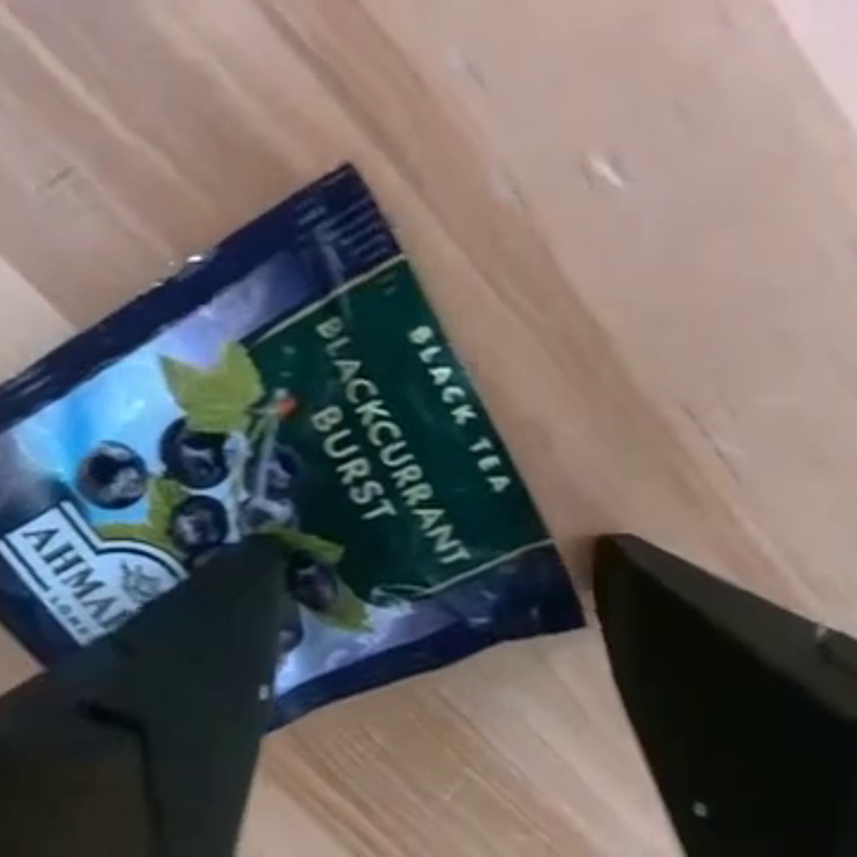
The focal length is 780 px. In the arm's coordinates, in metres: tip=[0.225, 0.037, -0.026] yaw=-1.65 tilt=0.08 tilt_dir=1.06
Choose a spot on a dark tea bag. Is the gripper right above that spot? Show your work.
Dark tea bag: pixel (248, 465)
Going straight down, the gripper lands at: (455, 553)
Gap right in the image ~ -0.029 m
Gap up in the image ~ 0.015 m
Image right, in the arm's axes = (cos(yaw), sin(yaw)) = (cos(-1.65), sin(-1.65)) = (-0.079, -0.997)
Image up, in the arm's axes = (-sin(yaw), cos(yaw)) = (0.997, -0.079)
Move = gap right * image right + gap up * image up = -0.029 * (-0.079, -0.997) + 0.015 * (0.997, -0.079) = (0.017, 0.028) m
Target = tip + move = (0.225, 0.037) + (0.017, 0.028) = (0.242, 0.065) m
Distance to move = sqrt(0.017**2 + 0.028**2) = 0.033 m
Lined up (within 0.02 m)? 0.033 >= 0.02, so no
